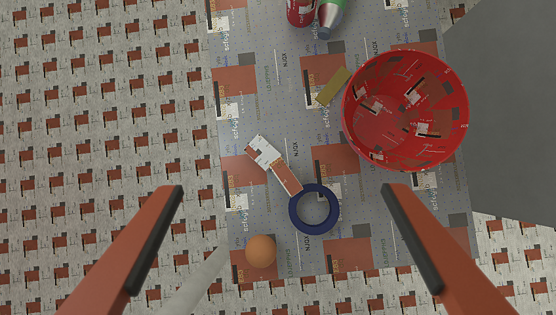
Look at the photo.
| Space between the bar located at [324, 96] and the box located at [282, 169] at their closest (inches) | 6.2 inches |
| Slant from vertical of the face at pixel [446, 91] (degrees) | 13 deg |
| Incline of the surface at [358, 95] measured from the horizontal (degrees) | 55 deg |
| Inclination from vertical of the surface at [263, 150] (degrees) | 90 deg |
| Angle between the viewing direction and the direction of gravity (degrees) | 4 deg |
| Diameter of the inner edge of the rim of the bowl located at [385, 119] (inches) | 8.7 inches |
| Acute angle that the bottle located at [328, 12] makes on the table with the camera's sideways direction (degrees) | 74 deg |
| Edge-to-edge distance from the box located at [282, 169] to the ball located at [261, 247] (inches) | 4.1 inches |
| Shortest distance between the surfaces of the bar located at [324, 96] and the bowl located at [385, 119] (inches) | 1.6 inches |
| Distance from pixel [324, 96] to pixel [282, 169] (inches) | 9.7 inches |
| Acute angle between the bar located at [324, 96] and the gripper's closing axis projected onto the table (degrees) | 50 deg |
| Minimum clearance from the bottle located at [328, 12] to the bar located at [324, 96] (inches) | 2.5 inches |
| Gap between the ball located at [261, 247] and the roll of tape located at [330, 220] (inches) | 2.1 inches |
